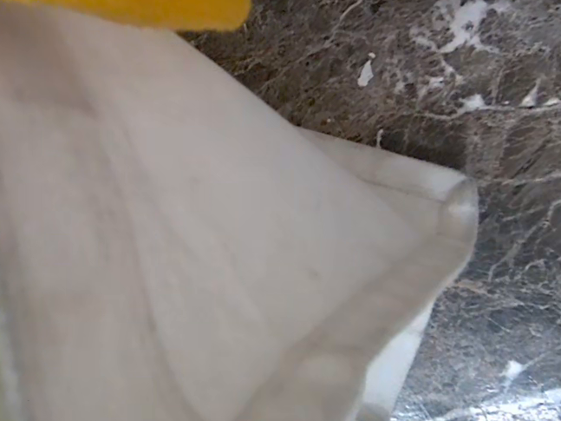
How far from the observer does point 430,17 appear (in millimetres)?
271

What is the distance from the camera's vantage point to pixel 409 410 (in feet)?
0.944

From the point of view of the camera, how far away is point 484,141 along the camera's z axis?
27.3 centimetres

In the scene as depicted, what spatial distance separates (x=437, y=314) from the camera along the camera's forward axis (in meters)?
0.282

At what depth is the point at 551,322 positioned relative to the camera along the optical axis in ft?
0.905
